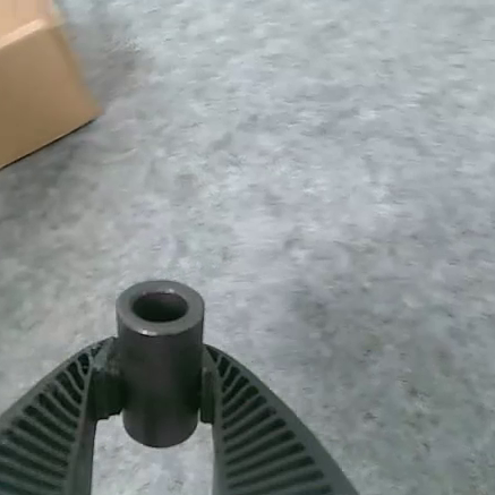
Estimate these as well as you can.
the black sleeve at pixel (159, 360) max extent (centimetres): 4
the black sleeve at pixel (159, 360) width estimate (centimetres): 2
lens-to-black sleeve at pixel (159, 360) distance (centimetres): 11
